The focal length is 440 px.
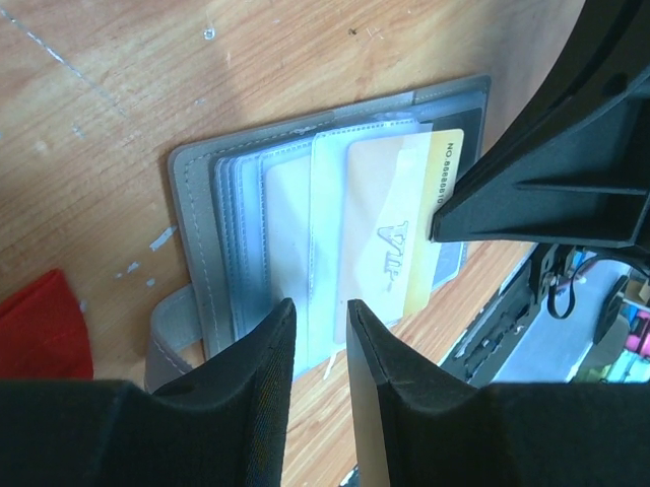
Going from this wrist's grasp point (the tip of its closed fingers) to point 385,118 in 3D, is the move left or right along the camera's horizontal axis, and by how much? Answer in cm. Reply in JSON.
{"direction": "right", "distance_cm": 2.4}

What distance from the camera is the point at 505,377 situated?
0.447 meters

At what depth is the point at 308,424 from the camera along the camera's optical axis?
0.688 ft

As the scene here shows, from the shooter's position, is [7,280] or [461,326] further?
[461,326]

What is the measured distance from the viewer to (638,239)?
7.04 inches

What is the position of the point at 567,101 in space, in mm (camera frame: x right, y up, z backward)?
(91, 53, -165)

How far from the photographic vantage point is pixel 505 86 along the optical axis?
8.93 inches

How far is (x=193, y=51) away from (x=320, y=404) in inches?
6.52

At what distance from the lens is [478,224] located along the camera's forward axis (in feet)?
0.597

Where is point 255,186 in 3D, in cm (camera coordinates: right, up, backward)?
(-2.0, 1.6, -12.5)

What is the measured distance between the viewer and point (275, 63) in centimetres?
12.5

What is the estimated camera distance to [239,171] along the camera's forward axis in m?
0.119

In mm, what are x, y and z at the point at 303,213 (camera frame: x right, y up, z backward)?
(-7, 10, -141)

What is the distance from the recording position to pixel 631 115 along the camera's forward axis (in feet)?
0.542

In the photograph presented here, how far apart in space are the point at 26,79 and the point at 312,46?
0.077m

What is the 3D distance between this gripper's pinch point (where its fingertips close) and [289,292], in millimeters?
10

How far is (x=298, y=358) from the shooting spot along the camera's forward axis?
163mm

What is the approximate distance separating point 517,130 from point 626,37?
4.5 cm

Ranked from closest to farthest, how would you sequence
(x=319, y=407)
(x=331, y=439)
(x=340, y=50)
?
(x=340, y=50) → (x=319, y=407) → (x=331, y=439)

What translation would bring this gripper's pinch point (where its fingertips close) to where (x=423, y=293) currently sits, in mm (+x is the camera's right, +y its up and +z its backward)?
(48, -3, -55)

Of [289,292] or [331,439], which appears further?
[331,439]

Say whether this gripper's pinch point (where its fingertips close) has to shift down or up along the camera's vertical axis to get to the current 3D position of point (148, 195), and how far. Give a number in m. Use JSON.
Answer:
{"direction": "up", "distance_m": 0.032}

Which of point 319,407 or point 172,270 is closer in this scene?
point 172,270

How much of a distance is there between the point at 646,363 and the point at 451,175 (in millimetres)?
4653

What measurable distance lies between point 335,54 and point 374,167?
0.039 meters

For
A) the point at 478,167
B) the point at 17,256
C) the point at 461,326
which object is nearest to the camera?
the point at 17,256

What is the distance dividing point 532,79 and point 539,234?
11.1cm
